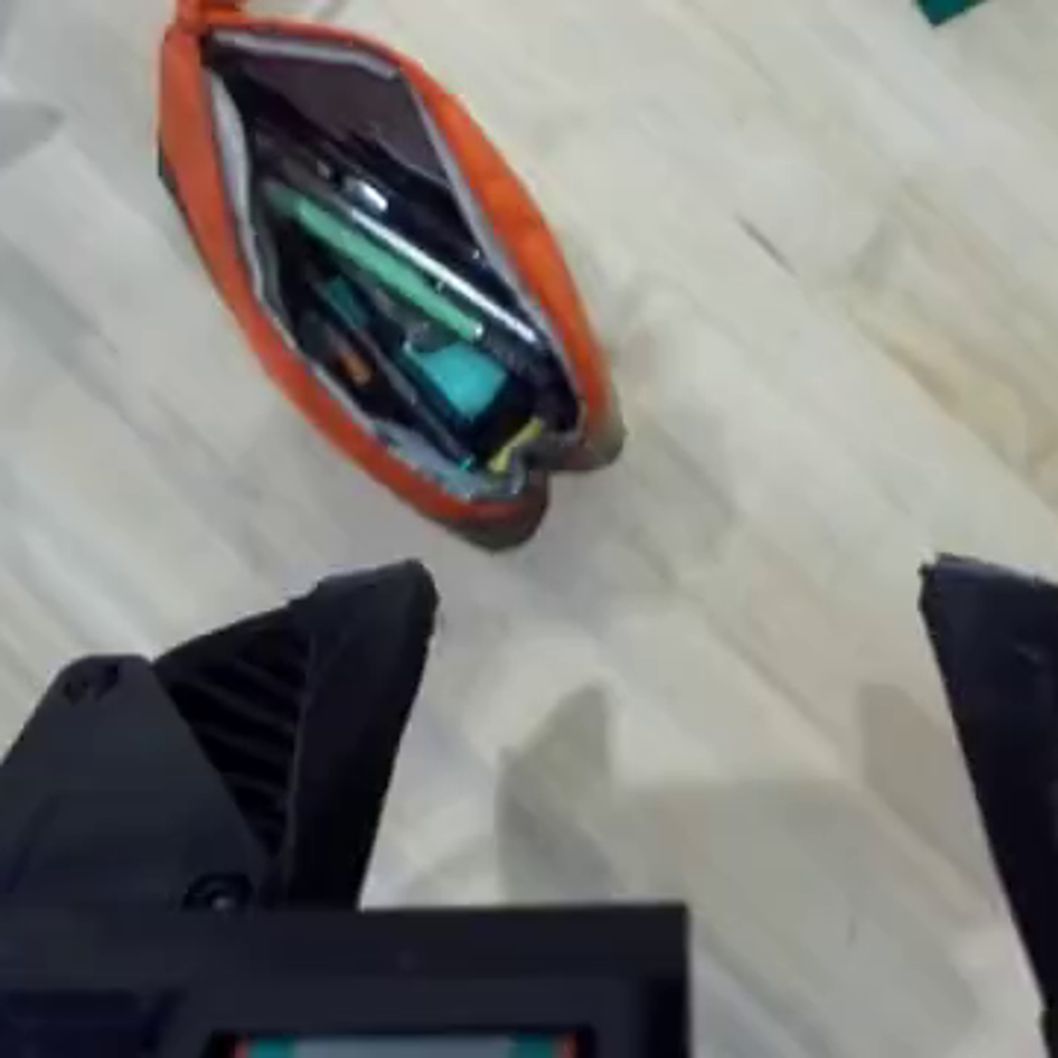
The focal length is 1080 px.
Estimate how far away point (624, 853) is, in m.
0.421
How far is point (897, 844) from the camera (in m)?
0.424
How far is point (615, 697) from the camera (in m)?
0.431
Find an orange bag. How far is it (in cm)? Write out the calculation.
Location: (295, 101)
Opposite edges: (252, 346), (499, 156)
Size in the image = √((499 - 252)² + (346 - 156)²) = 312 px
True size ≈ 11.4 cm
Distance from the camera = focal length · true size / size in the image = 1080 · 11.4 / 312 = 39.5 cm
